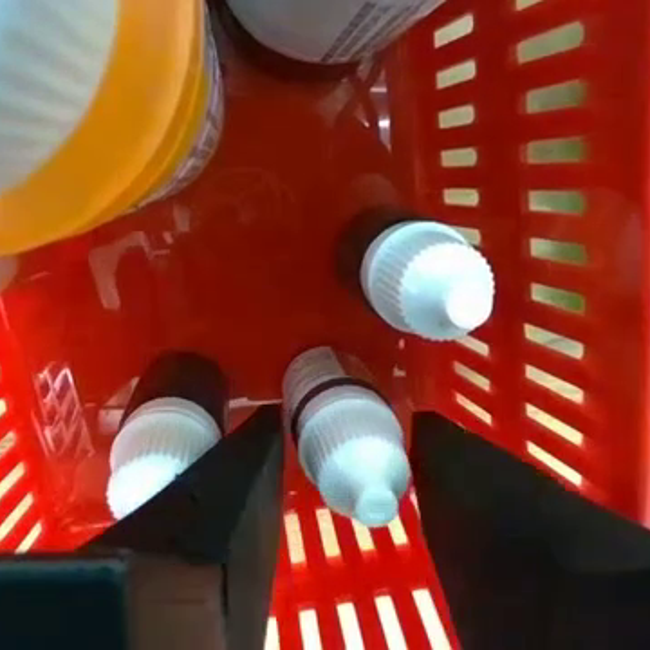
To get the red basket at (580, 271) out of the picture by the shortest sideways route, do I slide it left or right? right
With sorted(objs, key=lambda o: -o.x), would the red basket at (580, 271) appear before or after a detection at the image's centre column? before
